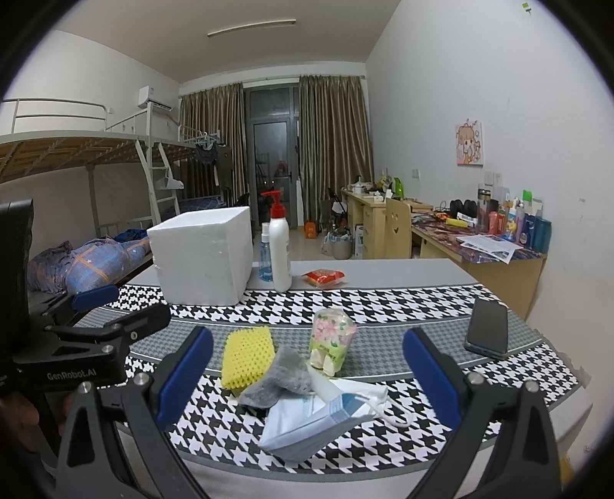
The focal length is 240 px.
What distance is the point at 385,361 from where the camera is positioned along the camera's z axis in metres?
0.277

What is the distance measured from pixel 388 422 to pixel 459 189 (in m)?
1.670

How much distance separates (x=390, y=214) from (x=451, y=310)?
3.295ft

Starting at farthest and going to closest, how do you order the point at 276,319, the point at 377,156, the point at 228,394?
1. the point at 377,156
2. the point at 276,319
3. the point at 228,394

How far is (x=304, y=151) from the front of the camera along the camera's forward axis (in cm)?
350.8

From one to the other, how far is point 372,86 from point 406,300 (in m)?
3.841

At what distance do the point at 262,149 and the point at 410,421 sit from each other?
416.4 cm

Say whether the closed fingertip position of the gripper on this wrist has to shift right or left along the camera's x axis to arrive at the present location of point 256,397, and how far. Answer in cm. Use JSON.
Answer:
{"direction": "left", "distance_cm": 5.0}

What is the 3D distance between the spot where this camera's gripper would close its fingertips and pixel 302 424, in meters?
0.077

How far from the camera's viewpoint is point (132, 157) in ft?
6.634

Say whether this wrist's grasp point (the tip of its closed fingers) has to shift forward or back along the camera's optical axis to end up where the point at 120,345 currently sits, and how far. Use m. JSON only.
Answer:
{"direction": "back", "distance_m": 0.039}

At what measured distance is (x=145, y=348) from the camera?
28.9cm

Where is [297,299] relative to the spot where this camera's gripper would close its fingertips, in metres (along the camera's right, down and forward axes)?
(-0.019, 0.035, 0.311)

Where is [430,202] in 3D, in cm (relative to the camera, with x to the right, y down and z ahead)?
(108.0, -51.3, 181.6)

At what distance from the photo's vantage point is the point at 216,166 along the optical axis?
10.203ft

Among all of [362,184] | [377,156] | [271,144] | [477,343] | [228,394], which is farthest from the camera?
[271,144]

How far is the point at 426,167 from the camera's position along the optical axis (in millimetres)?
1803

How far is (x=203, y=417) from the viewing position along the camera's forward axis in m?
0.196

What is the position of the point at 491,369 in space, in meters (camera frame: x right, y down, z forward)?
(0.251, 0.148, 0.221)

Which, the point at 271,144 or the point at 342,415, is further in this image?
the point at 271,144

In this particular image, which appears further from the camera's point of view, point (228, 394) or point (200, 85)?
point (200, 85)

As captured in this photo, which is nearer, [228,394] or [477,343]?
[228,394]

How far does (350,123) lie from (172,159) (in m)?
2.933

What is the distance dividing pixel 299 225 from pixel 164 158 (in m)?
2.626

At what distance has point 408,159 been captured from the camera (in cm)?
216.2

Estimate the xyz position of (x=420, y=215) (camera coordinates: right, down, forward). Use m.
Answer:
(0.652, -0.262, 1.227)

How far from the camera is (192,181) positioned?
3633 mm
